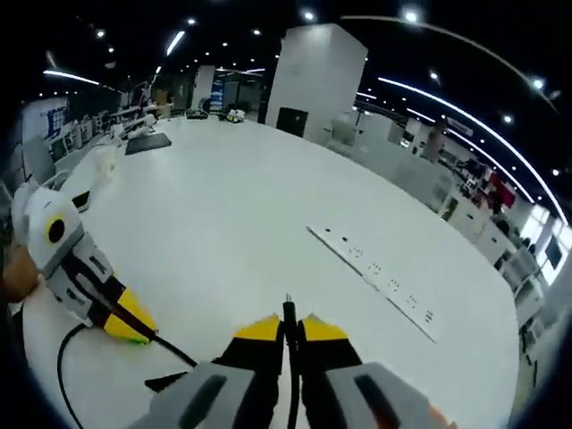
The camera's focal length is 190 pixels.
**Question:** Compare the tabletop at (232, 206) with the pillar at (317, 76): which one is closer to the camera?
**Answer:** That's the tabletop.

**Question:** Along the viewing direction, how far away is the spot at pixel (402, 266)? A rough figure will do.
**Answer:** Estimated at 29 centimetres.

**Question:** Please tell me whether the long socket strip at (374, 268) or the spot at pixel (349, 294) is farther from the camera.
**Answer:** The farther one is the long socket strip at (374, 268).

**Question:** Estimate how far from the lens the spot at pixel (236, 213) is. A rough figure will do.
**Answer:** 31 centimetres or so.

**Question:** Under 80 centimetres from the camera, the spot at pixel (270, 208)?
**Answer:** Yes

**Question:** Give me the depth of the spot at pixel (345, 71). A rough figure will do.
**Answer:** I'd say 209 centimetres.

